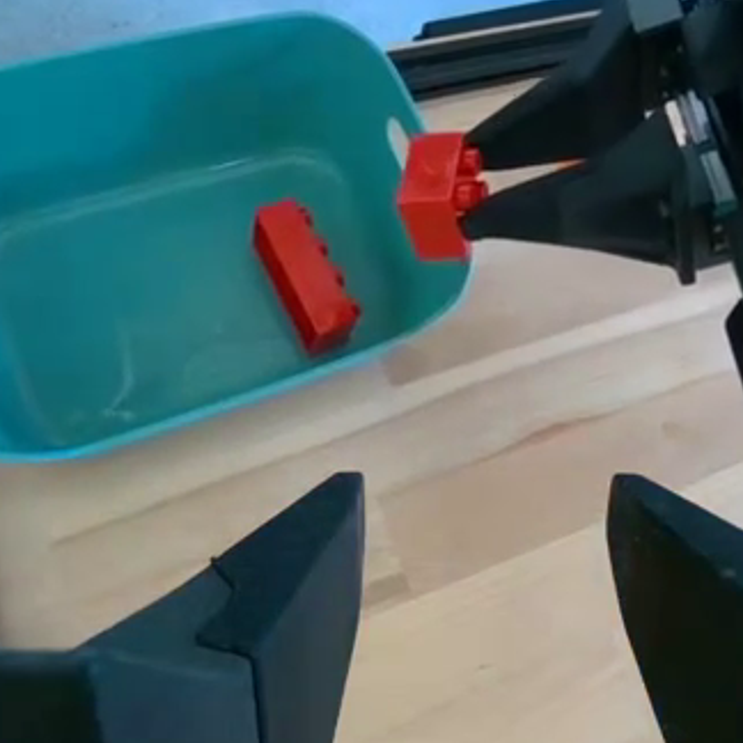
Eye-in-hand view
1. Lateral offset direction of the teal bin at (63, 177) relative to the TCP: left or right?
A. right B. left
B
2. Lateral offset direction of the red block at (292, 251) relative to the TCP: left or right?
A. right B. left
B
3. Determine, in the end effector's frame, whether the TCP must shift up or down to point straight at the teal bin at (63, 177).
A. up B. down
A
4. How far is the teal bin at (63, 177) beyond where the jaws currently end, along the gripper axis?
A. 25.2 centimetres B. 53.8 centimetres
A
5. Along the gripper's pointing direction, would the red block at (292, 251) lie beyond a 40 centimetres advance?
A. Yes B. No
B
